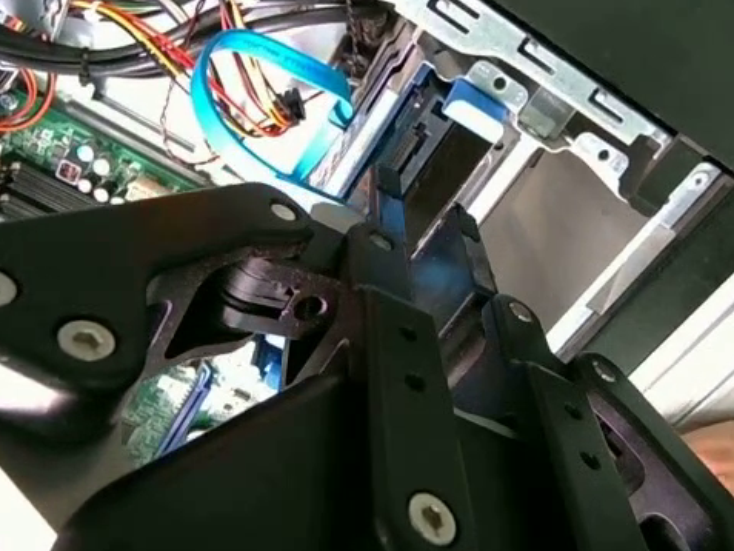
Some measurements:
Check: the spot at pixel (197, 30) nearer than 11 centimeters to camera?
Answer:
No
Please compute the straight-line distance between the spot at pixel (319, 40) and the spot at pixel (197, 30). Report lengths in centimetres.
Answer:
6.6 centimeters
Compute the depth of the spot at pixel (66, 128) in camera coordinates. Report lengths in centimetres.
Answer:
31.4 centimeters
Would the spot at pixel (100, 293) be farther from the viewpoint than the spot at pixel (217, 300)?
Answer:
No
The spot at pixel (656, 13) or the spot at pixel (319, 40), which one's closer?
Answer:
The spot at pixel (656, 13)
